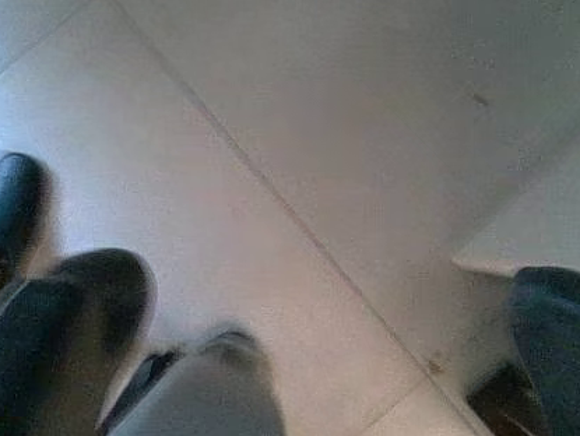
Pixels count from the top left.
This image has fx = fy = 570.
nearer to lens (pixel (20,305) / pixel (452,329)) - Pixel (20,305).
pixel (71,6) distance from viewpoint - 59.5 centimetres.
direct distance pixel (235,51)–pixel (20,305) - 56.9 centimetres.
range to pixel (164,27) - 59.9 centimetres.
